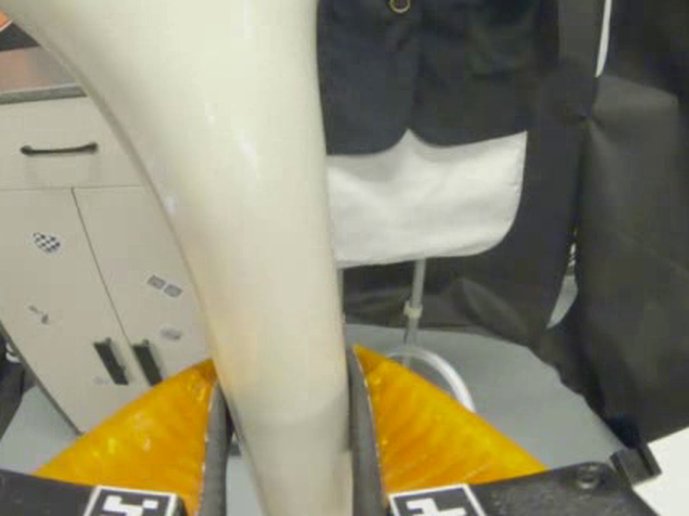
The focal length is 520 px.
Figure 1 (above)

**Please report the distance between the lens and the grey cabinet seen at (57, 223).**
65.2 centimetres

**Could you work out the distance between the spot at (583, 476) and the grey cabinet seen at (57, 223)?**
73.0 centimetres

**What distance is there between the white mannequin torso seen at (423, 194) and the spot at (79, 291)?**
54.5 centimetres

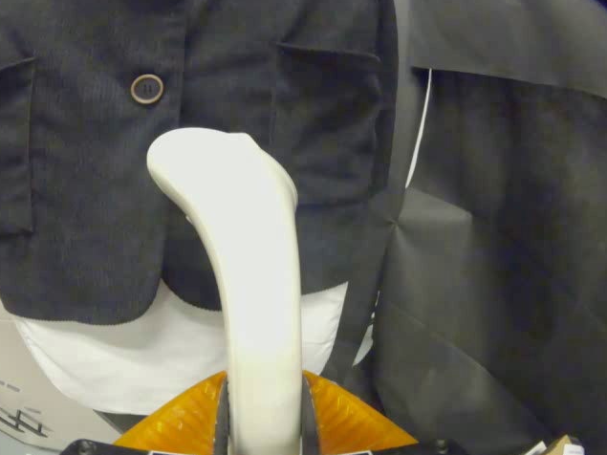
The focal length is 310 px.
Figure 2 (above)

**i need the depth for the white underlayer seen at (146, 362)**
22.2 centimetres

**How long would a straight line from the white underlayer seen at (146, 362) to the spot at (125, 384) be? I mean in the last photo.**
4.3 centimetres

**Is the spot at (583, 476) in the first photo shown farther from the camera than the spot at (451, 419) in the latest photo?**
No

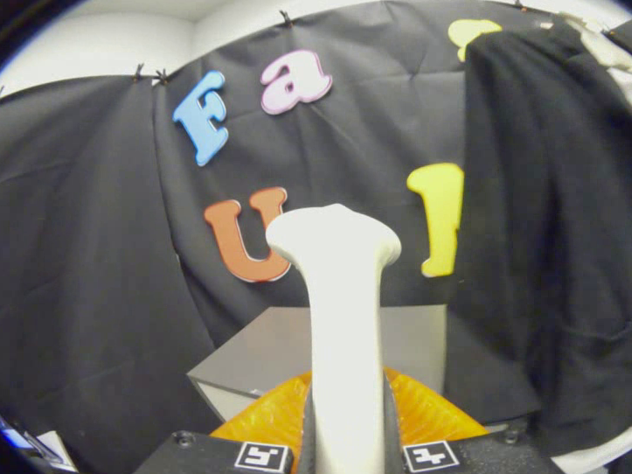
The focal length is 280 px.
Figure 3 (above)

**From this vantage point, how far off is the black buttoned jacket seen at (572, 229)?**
16.0 centimetres

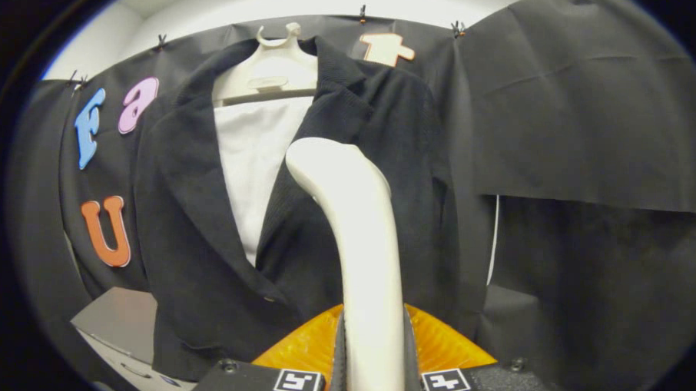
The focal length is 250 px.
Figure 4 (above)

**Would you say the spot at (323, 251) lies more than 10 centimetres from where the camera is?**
Yes

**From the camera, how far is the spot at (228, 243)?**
19.3 centimetres

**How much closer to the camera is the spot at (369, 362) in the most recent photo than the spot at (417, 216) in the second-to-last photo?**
55.5 centimetres

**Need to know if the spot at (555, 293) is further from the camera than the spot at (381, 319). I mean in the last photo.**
Yes

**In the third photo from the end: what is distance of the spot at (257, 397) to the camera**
10.0 centimetres

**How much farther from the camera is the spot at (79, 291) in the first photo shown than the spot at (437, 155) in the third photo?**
14.7 centimetres

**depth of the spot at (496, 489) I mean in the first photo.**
8.1 centimetres

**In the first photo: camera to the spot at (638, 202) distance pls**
109.6 centimetres

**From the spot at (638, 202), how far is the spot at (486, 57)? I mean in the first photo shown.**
77.2 centimetres

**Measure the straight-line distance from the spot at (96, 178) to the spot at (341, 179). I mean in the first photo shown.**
31.9 centimetres

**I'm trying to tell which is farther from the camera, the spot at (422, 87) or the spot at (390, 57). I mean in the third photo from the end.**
The spot at (422, 87)

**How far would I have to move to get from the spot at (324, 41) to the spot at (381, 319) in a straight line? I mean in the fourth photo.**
33.2 centimetres

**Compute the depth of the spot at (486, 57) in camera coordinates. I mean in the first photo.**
55.6 centimetres

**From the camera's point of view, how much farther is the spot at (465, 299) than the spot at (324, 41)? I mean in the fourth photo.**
46.8 centimetres

